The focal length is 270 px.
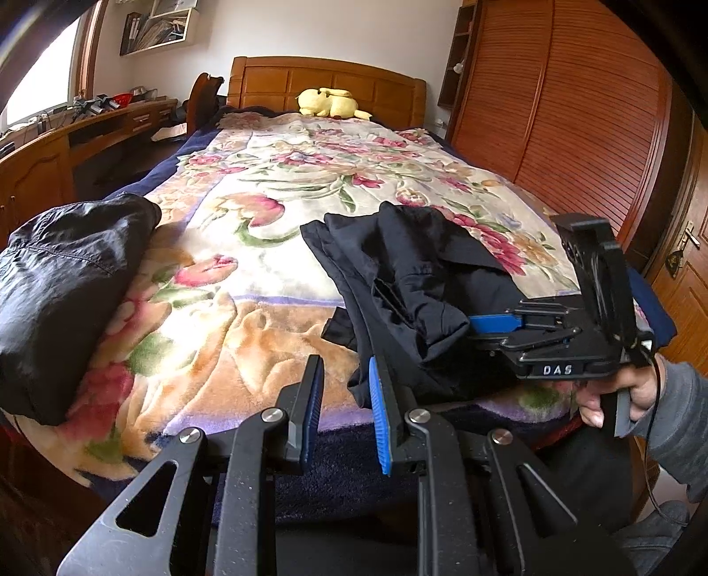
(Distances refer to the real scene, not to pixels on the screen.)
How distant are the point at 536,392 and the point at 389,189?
573mm

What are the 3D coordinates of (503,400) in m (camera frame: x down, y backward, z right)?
(0.093, -0.210, 0.144)

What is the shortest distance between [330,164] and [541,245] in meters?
0.656

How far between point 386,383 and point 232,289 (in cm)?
24.2

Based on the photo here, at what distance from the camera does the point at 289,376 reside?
7.54 inches

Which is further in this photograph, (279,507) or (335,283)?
(335,283)

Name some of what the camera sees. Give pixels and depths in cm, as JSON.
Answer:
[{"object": "floral blanket", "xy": [275, 186], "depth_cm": 54.9}]

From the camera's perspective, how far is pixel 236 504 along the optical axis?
44mm

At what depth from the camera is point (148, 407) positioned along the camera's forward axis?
0.155m

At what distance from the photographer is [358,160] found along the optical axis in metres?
0.862

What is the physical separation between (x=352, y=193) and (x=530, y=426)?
1.822 ft

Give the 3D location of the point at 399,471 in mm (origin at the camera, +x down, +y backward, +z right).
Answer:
(48, -65, 15)

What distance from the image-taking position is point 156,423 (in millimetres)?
148

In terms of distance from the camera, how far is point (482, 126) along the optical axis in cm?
127.6

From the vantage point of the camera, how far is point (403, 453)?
6.7cm

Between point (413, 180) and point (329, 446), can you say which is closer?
point (329, 446)

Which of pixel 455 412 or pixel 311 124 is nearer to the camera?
pixel 455 412

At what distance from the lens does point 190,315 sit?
0.786 ft
